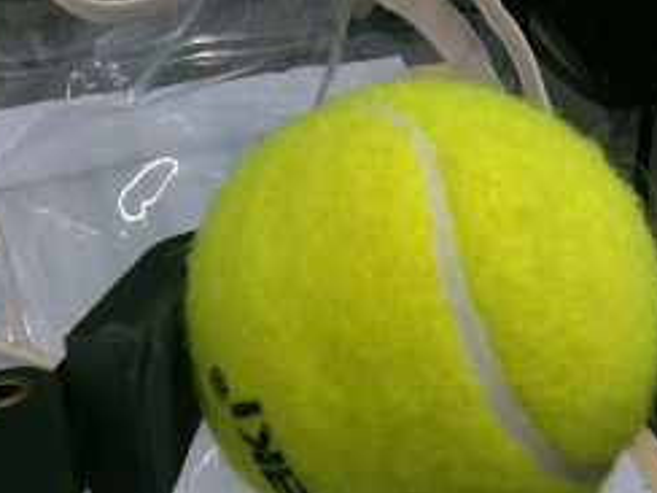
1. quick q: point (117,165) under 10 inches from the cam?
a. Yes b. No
b
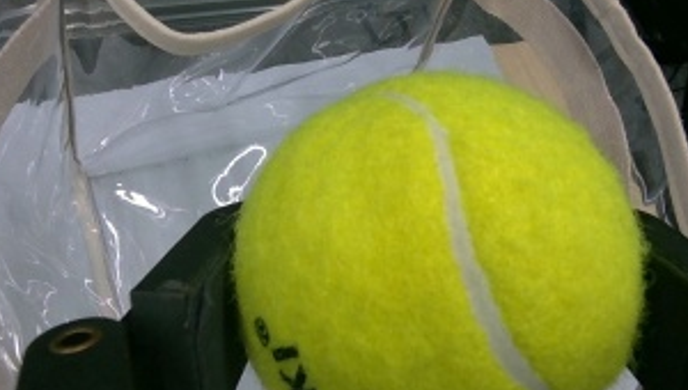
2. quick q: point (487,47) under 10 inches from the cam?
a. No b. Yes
a
